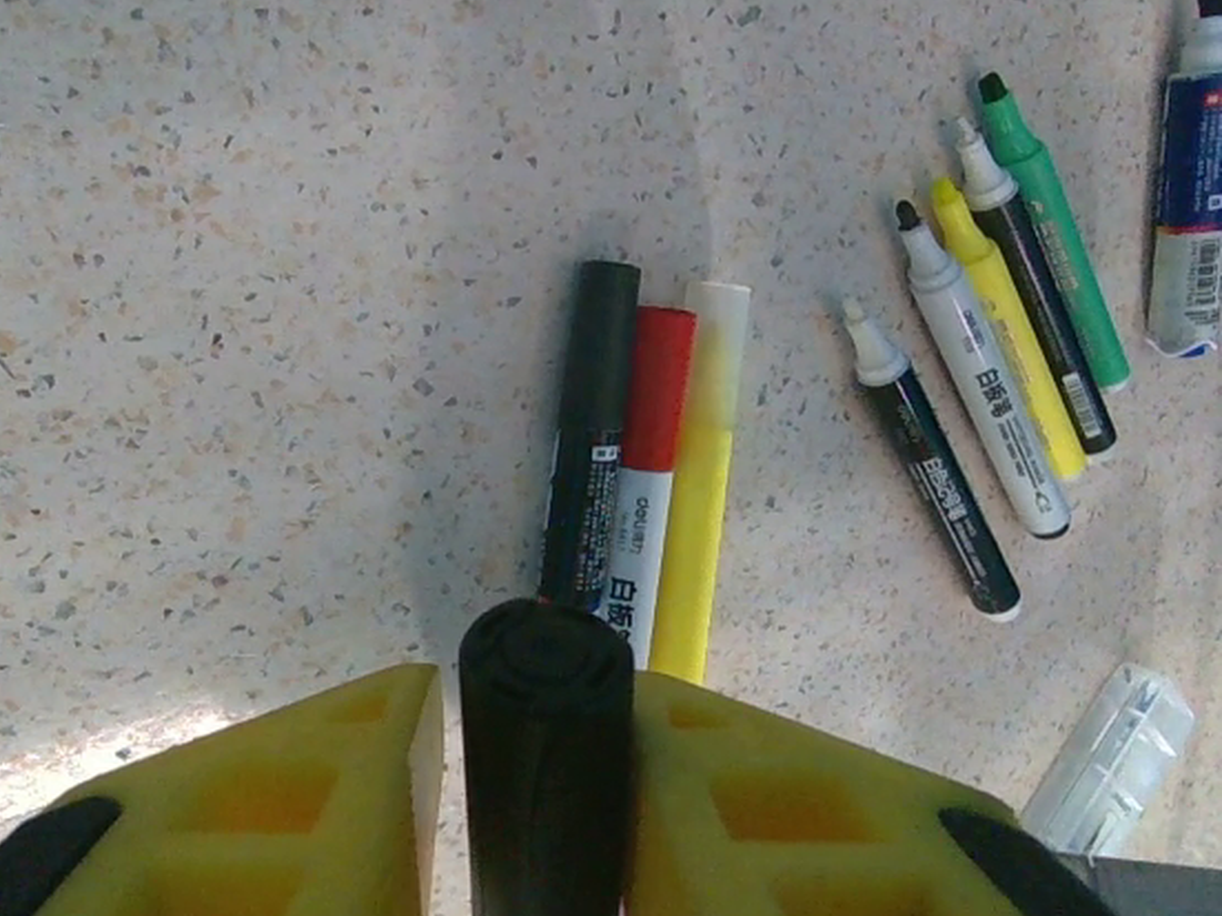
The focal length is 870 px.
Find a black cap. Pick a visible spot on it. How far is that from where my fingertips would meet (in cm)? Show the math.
Where the fingertips would meet: at (524, 715), depth ≈ 9.3 cm
Black cap: at (608, 287), depth ≈ 19.2 cm
Ahead = object depth - fingertip depth = 19.2 - 9.3 = 9.9 cm
Right of the fingertips ≈ 2.0 cm
Down from the fingertips ≈ -5.9 cm
Total distance = sqrt(ahead^2 + right^2 + down^2) = sqrt(9.9^2 + 2.0^2 + (-5.9)^2) = 11.7 cm
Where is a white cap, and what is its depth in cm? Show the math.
Pixel: (992, 187)
Opposite edges: (956, 144), (1000, 205)
Size in the image = sqrt((1000 - 956)^2 + (205 - 144)^2) = 75 px
True size ≈ 2.2 cm
Distance = focal length * true size / size in the image = 870 * 2.2 / 75 = 25.5 cm
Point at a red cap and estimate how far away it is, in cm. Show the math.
Pixel: (662, 353)
Opposite edges: (648, 471), (668, 308)
Size in the image = sqrt((668 - 648)^2 + (471 - 308)^2) = 164 px
True size ≈ 3.8 cm
Distance = focal length * true size / size in the image = 870 * 3.8 / 164 = 20.2 cm
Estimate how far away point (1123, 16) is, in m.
0.271
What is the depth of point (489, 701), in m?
0.075
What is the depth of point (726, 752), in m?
0.070
